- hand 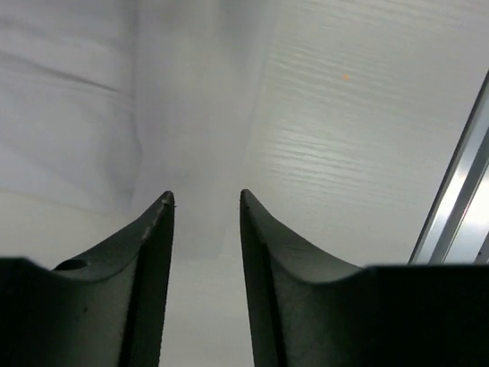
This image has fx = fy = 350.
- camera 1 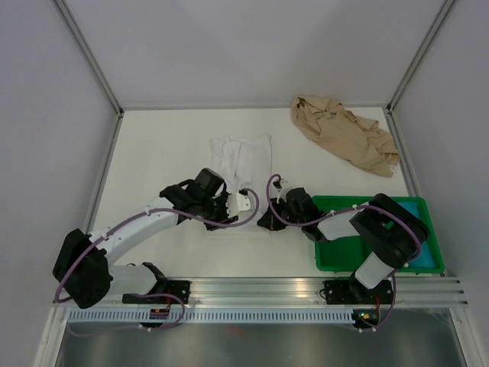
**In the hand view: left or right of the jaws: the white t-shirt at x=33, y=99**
left

